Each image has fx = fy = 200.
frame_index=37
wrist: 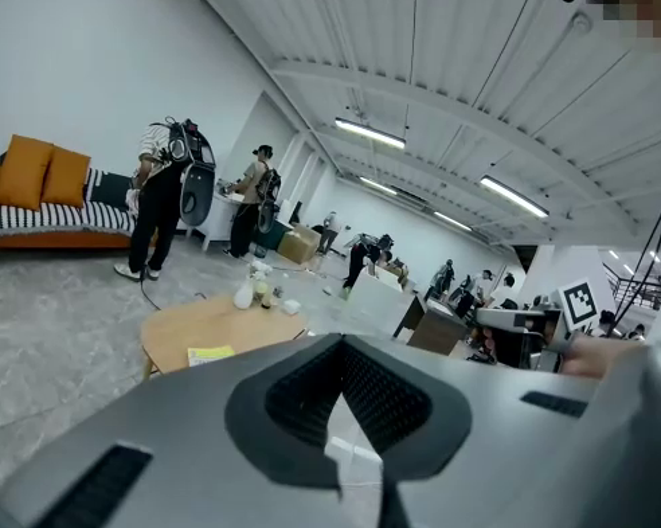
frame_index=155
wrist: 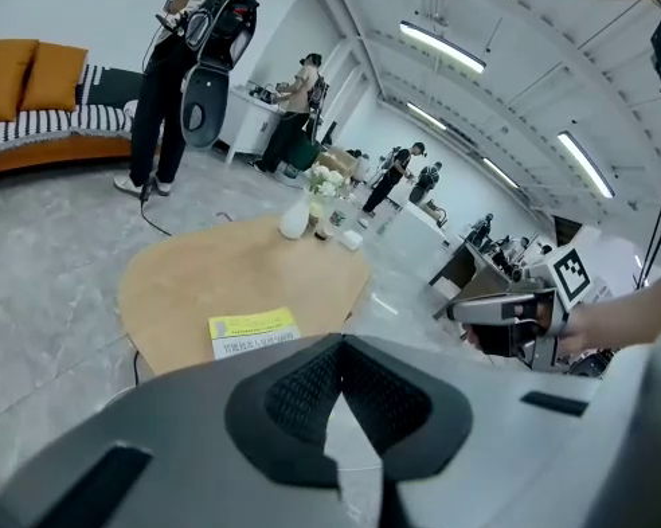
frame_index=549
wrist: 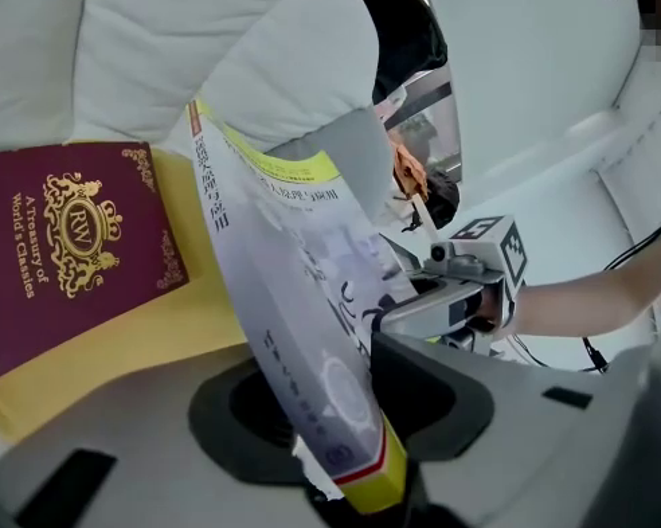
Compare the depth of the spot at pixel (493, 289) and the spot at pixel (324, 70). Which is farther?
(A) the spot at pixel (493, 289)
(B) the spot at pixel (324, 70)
(B) the spot at pixel (324, 70)
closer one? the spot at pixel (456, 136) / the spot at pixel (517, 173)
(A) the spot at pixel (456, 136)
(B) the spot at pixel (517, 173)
(A) the spot at pixel (456, 136)
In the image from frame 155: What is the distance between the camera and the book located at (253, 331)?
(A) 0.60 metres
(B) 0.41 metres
(B) 0.41 metres
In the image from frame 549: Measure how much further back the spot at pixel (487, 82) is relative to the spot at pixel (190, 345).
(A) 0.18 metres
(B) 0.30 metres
(B) 0.30 metres
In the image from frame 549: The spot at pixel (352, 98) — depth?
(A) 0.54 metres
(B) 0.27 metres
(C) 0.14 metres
(B) 0.27 metres
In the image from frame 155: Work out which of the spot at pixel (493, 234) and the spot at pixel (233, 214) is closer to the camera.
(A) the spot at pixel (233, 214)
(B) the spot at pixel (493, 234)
(A) the spot at pixel (233, 214)
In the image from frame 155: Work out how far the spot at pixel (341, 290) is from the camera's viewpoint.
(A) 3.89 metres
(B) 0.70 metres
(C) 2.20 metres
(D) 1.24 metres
(B) 0.70 metres
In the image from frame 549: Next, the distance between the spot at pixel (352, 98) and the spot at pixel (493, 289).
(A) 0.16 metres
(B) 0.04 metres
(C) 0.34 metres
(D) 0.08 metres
(C) 0.34 metres
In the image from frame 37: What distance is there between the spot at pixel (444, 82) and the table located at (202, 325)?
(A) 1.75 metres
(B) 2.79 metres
(B) 2.79 metres
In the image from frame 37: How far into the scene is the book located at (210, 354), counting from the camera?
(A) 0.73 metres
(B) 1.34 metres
(A) 0.73 metres
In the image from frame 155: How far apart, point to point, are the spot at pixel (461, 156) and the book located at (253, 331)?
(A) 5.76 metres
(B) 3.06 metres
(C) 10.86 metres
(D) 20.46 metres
(A) 5.76 metres
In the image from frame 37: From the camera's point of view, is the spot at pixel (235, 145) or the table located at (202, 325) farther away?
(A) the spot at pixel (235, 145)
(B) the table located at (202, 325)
(A) the spot at pixel (235, 145)
